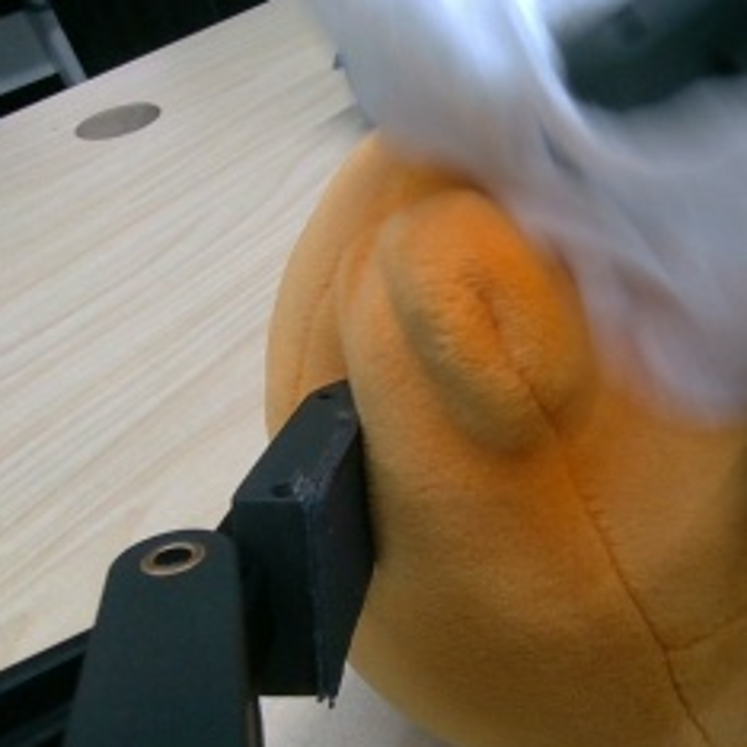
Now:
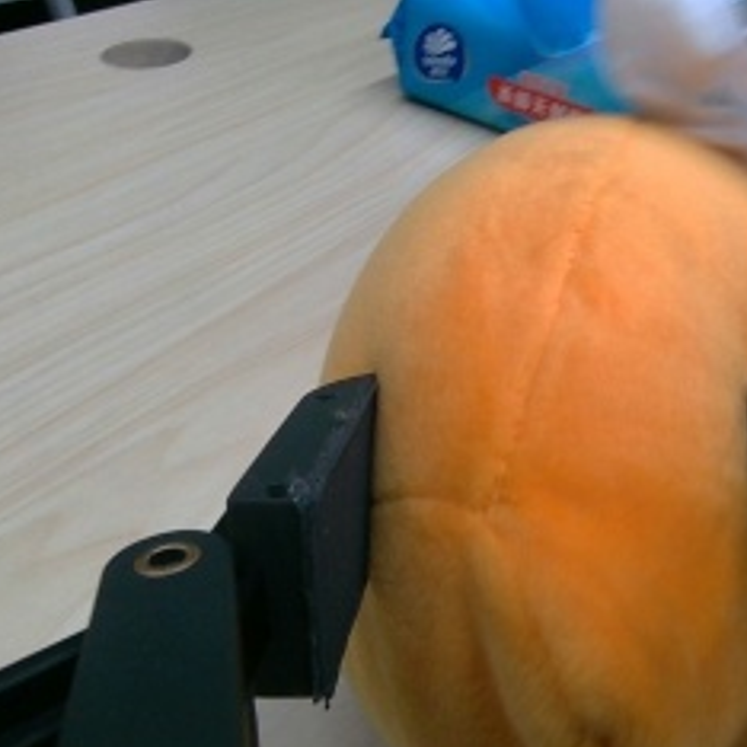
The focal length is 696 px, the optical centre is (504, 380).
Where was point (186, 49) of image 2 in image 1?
[157, 109]
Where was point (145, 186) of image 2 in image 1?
[116, 257]
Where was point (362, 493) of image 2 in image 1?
on the gripper
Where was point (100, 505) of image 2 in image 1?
[72, 595]
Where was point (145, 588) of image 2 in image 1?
on the gripper
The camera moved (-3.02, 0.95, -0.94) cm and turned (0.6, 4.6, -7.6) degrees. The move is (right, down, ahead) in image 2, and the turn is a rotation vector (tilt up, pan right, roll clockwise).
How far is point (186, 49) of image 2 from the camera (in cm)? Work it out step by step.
Same point in image 1: (157, 109)
Lens distortion: small
Without the rotation = (157, 109) rotated by (-0.6, -4.6, 7.6) degrees = (127, 57)
Disparity in x = 127 - 186 = -59 px
Pixels from centre = 127 - 504 = -377 px
Depth = (focal length · move right - pixels from centre · move ahead) / disparity = (696 · (-3.02) - (-377) · (-0.94)) / (-59) = (-2101.92 - 354.38) / (-59) = -2456.3 / (-59) = 41.6 cm
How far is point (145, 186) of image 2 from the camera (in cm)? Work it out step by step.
Same point in image 1: (116, 257)
Lens distortion: small
Without the rotation = (116, 257) rotated by (-0.6, -4.6, 7.6) degrees = (61, 202)
Disparity in x = 61 - 145 = -84 px
Pixels from centre = 61 - 504 = -443 px
Depth = (focal length · move right - pixels from centre · move ahead) / disparity = (696 · (-3.02) - (-443) · (-0.94)) / (-84) = (-2101.92 - 416.42) / (-84) = -2518.34 / (-84) = 30.0 cm
